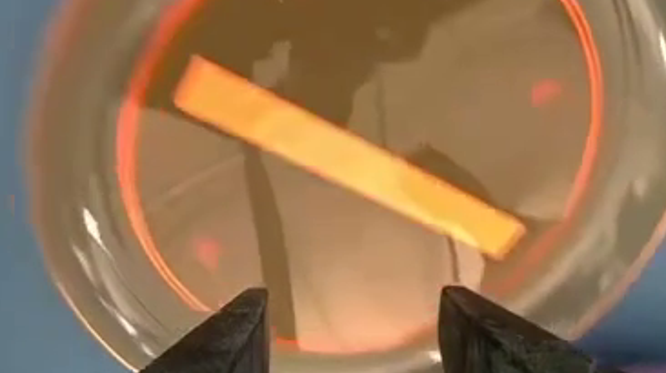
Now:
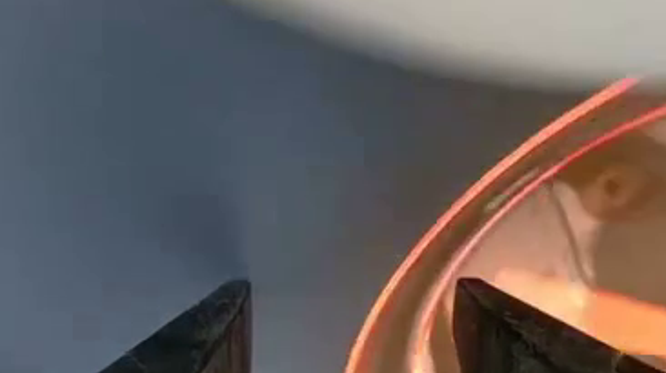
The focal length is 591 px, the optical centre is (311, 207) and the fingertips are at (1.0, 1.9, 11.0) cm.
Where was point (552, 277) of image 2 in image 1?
[242, 76]
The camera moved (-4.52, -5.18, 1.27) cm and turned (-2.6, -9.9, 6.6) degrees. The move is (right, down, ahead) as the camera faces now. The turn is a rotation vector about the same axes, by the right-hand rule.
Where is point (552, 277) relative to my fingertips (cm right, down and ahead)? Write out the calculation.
Match in image 1: (242, 76)
Lens distortion: small
With the camera's turn undone = (242, 76) rotated by (2.6, 9.9, -6.6) degrees = (328, 52)
Shift in y = 52 - 277 = -225 px
Pixels from centre = 52 - 207 = -155 px
Depth = (focal length · move down - pixels from centre · move ahead) / shift = (591 · (-5.18) - (-155) · 1.27) / (-225) = (-3061.38 - (-196.85)) / (-225) = -2864.53 / (-225) = 12.7 cm
Right of the camera = (x - centre x) · depth / focal length = (552 - 311) · 12.7 / 591 = 5.2 cm
Down from the camera = (y - centre y) · depth / focal length = (277 - 207) · 12.7 / 591 = 1.5 cm
From the fingertips = (right, down, depth) - fingertips = (5.2, 1.5, 12.7) - (1.0, 1.9, 11.0) = (4.2, -0.4, 1.7) cm
Would closing now pinch that exact spot? no
